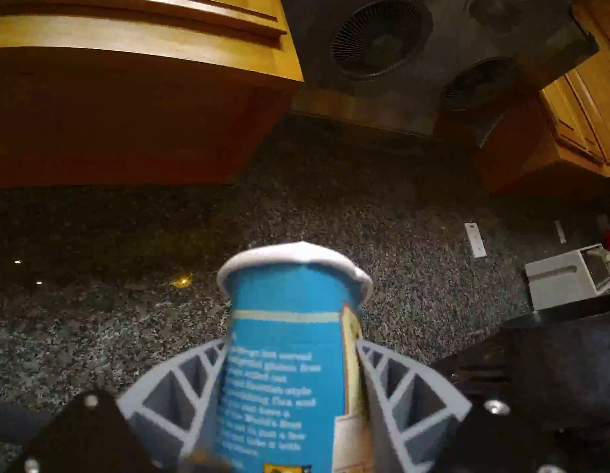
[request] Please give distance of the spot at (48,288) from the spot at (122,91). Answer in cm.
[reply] Roughly 29.7 centimetres.
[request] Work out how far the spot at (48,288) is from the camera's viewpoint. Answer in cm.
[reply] Roughly 41.2 centimetres.
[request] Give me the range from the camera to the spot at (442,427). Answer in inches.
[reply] Roughly 2.8 inches.
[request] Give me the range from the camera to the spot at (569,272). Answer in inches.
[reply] Roughly 37.2 inches.
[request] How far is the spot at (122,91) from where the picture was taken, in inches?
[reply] Roughly 13.2 inches.
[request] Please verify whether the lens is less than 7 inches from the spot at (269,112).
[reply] No.
